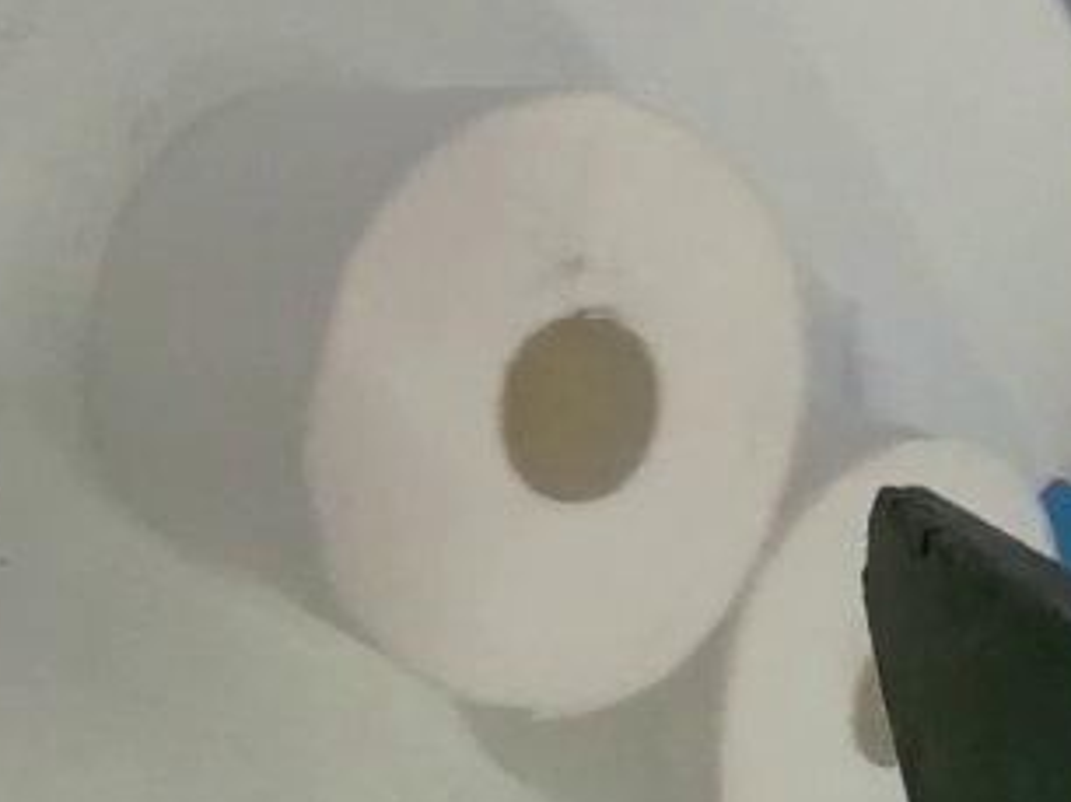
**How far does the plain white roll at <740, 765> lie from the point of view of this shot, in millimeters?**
301

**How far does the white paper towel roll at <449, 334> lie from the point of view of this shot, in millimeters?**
248

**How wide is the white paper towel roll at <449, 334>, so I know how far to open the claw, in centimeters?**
9.6

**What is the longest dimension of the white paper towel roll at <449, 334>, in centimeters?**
14.2

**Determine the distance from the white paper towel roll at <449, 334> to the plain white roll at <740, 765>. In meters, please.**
0.116

